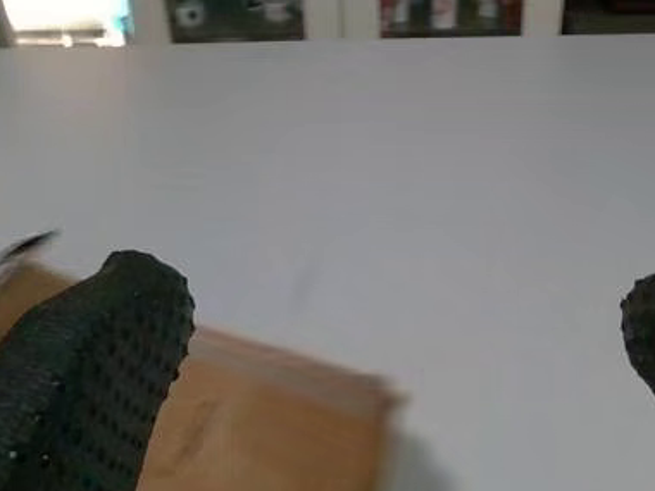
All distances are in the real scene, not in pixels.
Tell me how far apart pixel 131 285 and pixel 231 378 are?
5.98 inches

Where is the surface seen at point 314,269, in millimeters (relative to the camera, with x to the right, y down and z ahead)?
(-6, 11, 318)

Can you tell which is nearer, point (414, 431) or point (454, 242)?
point (414, 431)

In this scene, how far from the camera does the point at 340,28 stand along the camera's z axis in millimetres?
1065

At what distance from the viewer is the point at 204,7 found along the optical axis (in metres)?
1.094

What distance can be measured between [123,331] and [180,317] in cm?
1.9

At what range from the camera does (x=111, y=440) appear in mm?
78

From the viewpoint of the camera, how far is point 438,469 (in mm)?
215

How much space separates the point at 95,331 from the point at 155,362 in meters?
0.017

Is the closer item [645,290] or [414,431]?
[645,290]

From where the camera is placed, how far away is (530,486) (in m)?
0.206

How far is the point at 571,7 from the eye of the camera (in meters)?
1.054

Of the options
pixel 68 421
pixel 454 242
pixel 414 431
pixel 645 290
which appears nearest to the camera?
pixel 68 421

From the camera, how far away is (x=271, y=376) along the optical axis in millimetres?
228

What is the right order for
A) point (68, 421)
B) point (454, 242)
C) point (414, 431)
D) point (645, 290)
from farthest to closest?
point (454, 242)
point (414, 431)
point (645, 290)
point (68, 421)

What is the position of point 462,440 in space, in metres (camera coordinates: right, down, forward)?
(0.043, 0.063, 0.224)

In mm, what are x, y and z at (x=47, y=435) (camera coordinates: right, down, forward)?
(-26, 17, 66)

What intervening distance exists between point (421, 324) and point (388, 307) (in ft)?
0.059

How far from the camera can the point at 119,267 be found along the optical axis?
0.095 m

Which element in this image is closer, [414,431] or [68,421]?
[68,421]

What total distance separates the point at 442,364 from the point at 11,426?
0.675ft

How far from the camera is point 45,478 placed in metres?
0.066
